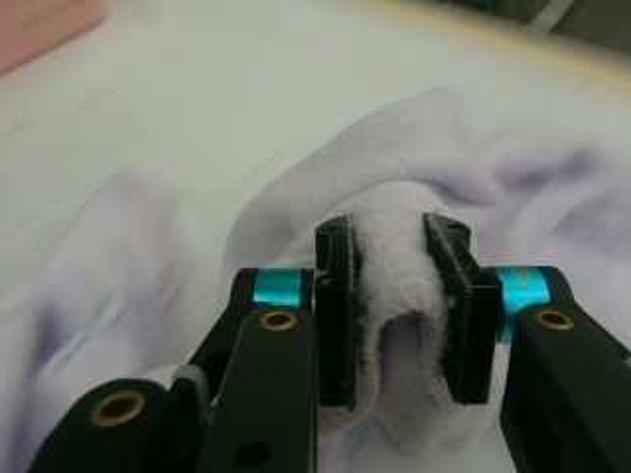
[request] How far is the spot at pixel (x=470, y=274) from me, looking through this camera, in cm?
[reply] Approximately 7.9 cm.
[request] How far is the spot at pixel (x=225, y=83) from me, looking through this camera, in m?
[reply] Roughly 0.298 m from the viewpoint.
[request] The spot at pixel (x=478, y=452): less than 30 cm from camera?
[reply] Yes.
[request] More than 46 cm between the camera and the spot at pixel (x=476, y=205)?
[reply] No.
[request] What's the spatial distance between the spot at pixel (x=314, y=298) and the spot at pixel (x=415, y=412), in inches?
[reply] Approximately 1.9 in.
